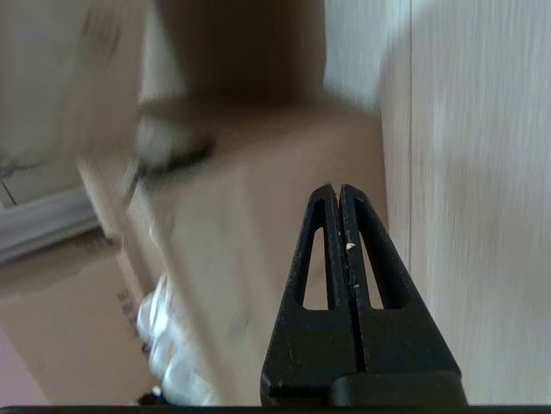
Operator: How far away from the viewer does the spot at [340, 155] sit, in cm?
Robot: approximately 20.0 centimeters
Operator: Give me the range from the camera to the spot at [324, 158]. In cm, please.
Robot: approximately 19.6 centimeters
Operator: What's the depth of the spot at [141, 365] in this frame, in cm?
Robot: approximately 124.0 centimeters
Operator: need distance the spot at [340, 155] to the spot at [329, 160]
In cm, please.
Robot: approximately 0.7 centimeters
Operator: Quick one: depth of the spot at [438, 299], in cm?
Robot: approximately 21.9 centimeters
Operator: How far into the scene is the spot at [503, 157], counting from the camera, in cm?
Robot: approximately 16.2 centimeters
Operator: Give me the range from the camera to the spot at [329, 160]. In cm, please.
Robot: approximately 19.8 centimeters
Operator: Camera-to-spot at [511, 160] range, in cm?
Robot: approximately 16.0 centimeters
